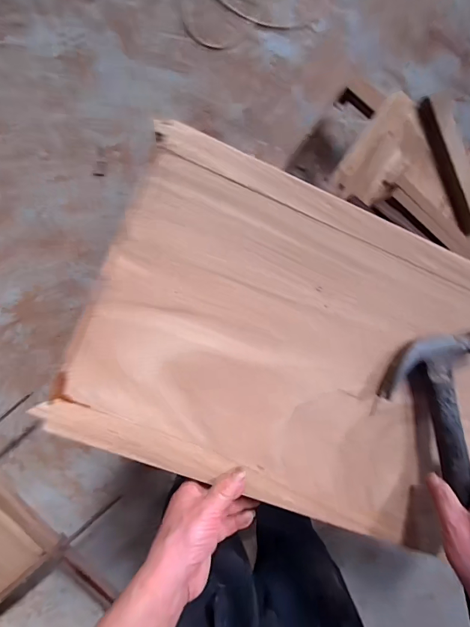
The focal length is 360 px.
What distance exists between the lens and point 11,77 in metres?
1.013

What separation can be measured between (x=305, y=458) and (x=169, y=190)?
0.333 m

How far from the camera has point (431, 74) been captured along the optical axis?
110.8 centimetres

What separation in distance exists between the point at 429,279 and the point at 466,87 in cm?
118.4

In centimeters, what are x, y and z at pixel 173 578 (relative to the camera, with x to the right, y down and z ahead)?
(-5.4, 23.7, 33.2)

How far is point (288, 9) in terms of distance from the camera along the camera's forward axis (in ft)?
3.516

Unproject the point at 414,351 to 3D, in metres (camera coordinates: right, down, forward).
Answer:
(0.201, 0.043, 0.403)

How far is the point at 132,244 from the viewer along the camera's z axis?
373 mm

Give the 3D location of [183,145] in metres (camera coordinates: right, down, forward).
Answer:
(-0.053, -0.176, 0.371)

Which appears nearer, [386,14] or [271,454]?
[271,454]

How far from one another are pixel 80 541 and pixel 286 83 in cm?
155.5

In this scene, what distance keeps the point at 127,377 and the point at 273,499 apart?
21.0 cm

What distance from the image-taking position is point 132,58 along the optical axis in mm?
1031

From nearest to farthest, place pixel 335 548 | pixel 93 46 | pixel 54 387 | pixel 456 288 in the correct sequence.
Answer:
pixel 54 387 < pixel 456 288 < pixel 93 46 < pixel 335 548

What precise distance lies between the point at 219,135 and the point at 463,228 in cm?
77.7

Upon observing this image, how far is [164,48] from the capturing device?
105.2 centimetres

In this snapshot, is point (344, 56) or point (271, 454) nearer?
point (271, 454)

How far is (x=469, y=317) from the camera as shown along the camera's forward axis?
16.85 inches

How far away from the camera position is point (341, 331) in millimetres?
412

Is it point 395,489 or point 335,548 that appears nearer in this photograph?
point 395,489

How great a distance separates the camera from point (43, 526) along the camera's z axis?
3.329ft

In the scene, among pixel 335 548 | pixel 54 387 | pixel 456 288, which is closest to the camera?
pixel 54 387

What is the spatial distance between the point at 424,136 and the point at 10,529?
1.545 m
